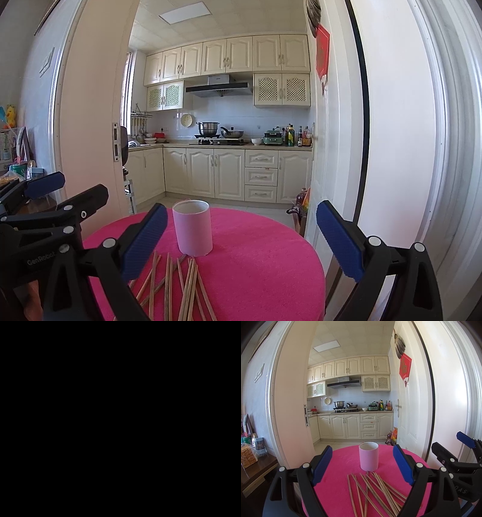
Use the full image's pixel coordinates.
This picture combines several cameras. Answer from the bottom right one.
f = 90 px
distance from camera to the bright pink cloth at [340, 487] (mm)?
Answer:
Depth: 262 mm.
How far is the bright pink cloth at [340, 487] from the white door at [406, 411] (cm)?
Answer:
They're about 90.2 cm apart.
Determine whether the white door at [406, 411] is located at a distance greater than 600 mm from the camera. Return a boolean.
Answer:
true
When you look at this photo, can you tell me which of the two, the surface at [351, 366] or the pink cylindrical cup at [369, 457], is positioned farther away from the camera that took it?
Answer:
The surface at [351, 366], by depth.
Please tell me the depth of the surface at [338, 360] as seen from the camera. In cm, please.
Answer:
213.5 cm or so.
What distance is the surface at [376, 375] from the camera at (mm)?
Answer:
I'd say 2235 mm.
